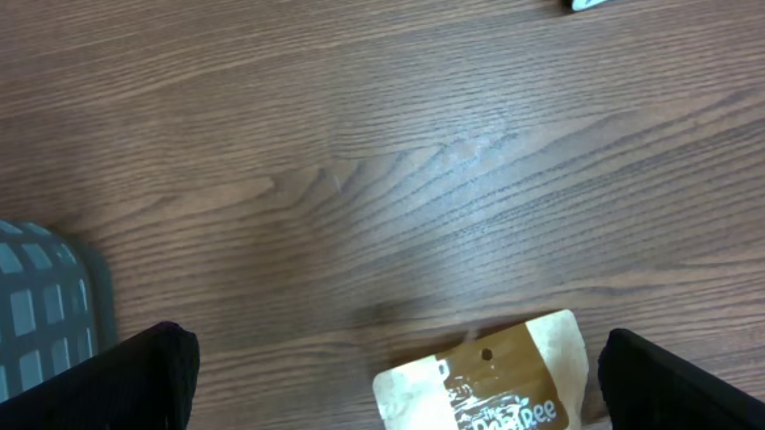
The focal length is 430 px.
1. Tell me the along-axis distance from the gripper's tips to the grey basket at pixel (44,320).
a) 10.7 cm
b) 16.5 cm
a
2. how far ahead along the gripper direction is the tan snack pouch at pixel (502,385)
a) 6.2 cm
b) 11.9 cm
b
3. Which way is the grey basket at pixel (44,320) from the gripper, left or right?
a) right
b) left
b
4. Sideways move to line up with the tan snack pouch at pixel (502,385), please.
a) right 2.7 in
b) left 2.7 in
a
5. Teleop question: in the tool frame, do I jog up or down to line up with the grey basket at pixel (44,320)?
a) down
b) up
a
